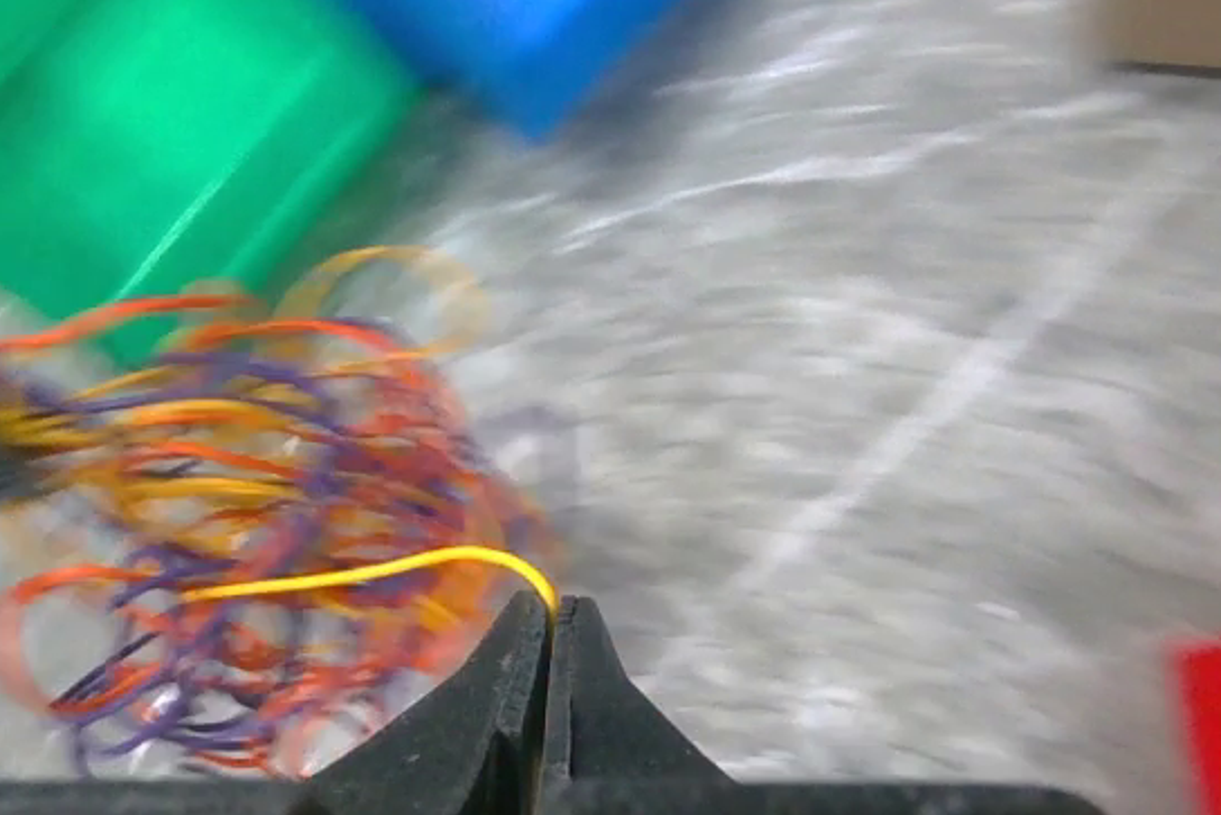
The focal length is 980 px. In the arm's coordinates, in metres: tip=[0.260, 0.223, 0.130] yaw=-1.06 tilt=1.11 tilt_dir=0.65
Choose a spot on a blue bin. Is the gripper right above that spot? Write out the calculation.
Blue bin: at (510, 25)
Spot straight below the gripper: (694, 653)
Error right in the image ≈ -0.032 m
Error up in the image ≈ 0.154 m
Image right, in the arm's axes = (cos(yaw), sin(yaw)) = (cos(-1.06), sin(-1.06)) = (0.489, -0.872)
Image up, in the arm's axes = (-sin(yaw), cos(yaw)) = (0.872, 0.489)
Move = error right · image right + error up · image up = -0.032 · (0.489, -0.872) + 0.154 · (0.872, 0.489) = (0.119, 0.103) m
Target = tip + move = (0.260, 0.223) + (0.119, 0.103) = (0.379, 0.326) m
Distance to move = √(0.119² + 0.103²) = 0.157 m
Lined up (within 0.02 m)? 0.157 ≥ 0.02, so no
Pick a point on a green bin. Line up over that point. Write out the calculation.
Green bin: at (120, 113)
Spot straight below the gripper: (694, 653)
Error right in the image ≈ -0.202 m
Error up in the image ≈ 0.194 m
Image right, in the arm's axes = (cos(yaw), sin(yaw)) = (cos(-1.06), sin(-1.06)) = (0.489, -0.872)
Image up, in the arm's axes = (-sin(yaw), cos(yaw)) = (0.872, 0.489)
Move = error right · image right + error up · image up = -0.202 · (0.489, -0.872) + 0.194 · (0.872, 0.489) = (0.070, 0.271) m
Target = tip + move = (0.260, 0.223) + (0.070, 0.271) = (0.330, 0.494) m
Distance to move = √(0.070² + 0.271²) = 0.280 m
Lined up already (within 0.02 m)? 0.280 ≥ 0.02, so no
